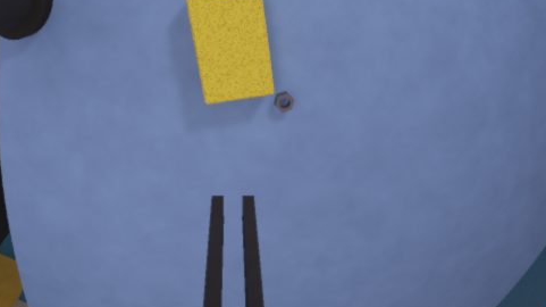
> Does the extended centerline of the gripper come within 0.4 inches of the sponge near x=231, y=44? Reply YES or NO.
NO
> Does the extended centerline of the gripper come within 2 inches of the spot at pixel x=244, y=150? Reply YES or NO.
NO
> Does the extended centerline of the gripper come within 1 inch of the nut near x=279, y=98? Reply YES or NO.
NO
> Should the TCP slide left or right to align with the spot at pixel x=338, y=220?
Pretty sure it's right.
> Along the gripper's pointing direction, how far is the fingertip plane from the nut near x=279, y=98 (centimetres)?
The nut near x=279, y=98: 23.3 centimetres.
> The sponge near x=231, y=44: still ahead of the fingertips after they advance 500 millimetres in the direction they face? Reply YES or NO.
NO
